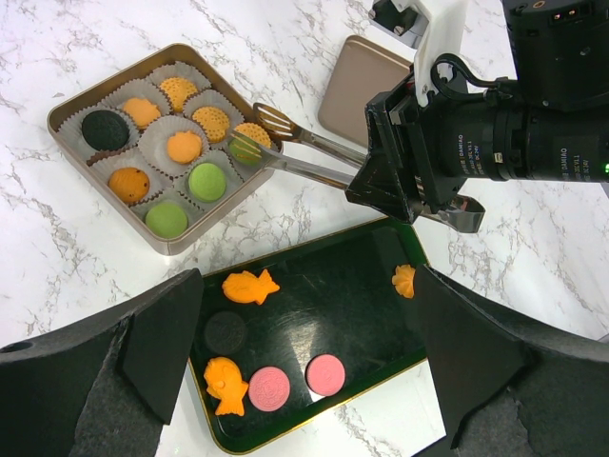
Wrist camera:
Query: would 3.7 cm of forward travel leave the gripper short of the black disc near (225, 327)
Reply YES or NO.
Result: YES
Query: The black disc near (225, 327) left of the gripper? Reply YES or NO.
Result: YES
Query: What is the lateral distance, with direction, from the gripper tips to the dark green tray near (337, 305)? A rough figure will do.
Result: It comes to 3 cm to the right.
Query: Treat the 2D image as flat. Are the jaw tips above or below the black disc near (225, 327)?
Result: In the 2D image, the jaw tips are above the black disc near (225, 327).
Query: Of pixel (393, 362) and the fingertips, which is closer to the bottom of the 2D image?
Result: Pixel (393, 362) is nearer the bottom of the 2D image than the fingertips.
